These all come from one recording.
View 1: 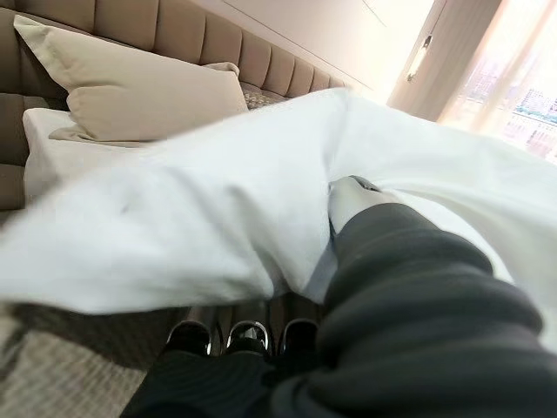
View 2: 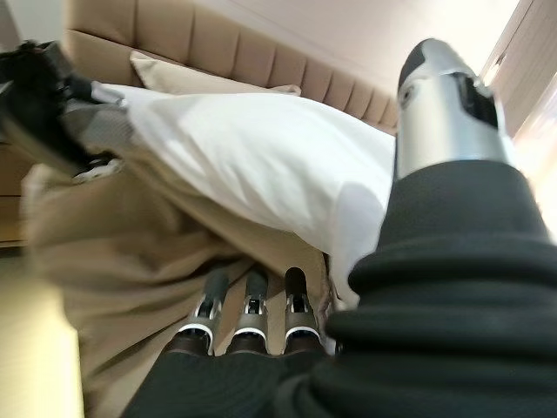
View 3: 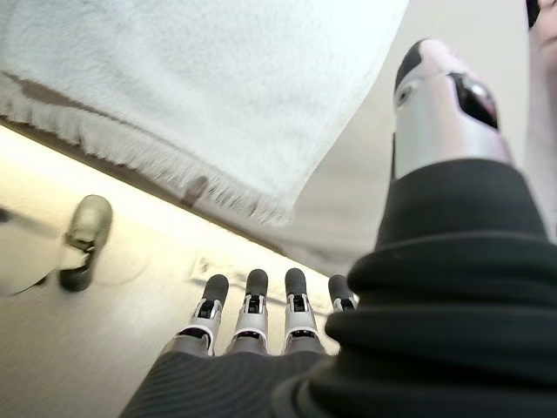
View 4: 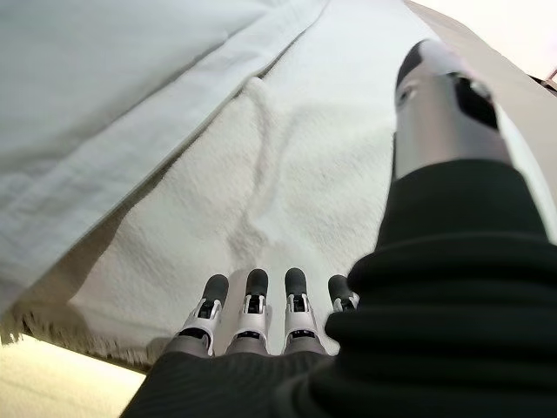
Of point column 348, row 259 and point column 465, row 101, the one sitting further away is point column 348, row 259.
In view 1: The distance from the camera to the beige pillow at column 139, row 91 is 71.8 cm.
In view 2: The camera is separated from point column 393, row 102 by 170.6 cm.
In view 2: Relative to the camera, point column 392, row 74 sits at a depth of 165.1 cm.
